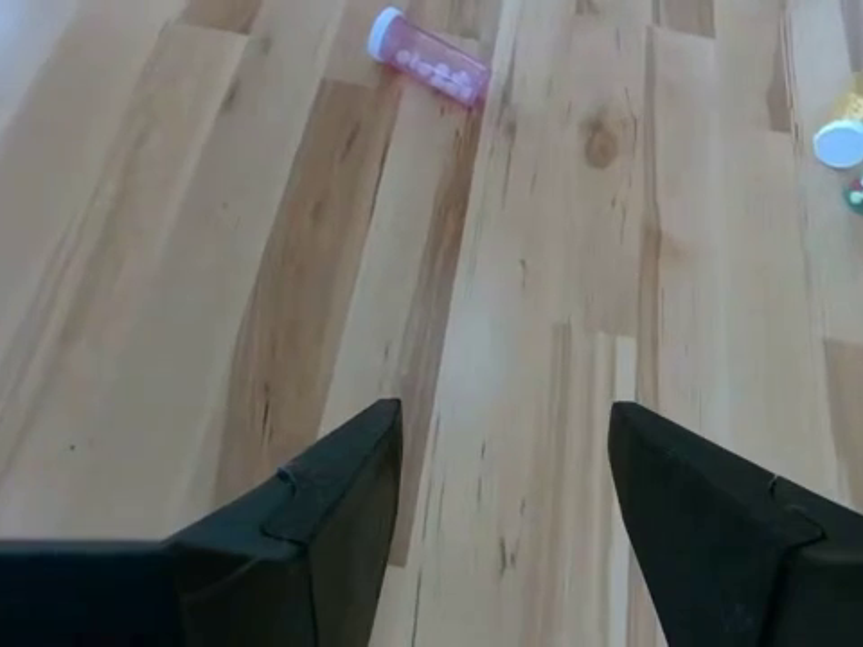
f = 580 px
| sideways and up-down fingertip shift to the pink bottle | Left 1.6 inches; up 3.5 inches |
